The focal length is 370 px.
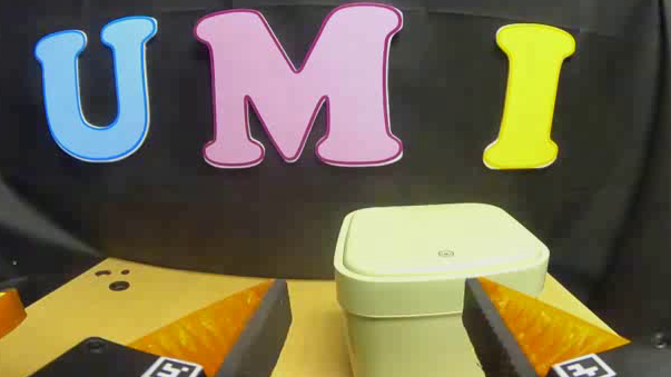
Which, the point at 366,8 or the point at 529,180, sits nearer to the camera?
the point at 366,8

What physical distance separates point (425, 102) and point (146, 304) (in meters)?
0.731

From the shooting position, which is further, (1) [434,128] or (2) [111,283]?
(2) [111,283]

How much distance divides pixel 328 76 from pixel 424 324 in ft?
1.436

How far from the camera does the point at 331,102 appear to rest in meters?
0.566

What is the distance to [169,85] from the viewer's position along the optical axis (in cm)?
55.8

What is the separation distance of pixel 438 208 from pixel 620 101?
1.605ft

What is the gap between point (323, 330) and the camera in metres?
0.602

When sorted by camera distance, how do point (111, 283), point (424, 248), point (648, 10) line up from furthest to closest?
point (111, 283) > point (648, 10) > point (424, 248)

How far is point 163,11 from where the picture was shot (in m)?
0.499

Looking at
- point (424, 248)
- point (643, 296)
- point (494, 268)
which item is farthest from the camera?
point (643, 296)

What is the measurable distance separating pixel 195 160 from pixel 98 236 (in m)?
0.449

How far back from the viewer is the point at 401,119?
576 mm

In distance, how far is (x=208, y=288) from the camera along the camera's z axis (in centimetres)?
74.9

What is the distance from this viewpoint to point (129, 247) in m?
0.796

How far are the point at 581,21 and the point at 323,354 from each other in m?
0.808

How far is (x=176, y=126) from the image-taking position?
23.34 inches

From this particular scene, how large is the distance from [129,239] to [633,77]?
47.66 inches

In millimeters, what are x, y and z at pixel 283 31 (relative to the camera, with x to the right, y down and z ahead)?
(-90, -281, 518)

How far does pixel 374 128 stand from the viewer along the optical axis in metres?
0.583

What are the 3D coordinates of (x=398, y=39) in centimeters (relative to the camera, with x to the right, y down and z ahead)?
(9.9, -26.9, 51.8)

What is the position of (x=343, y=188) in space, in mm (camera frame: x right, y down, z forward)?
(14, 1, 641)
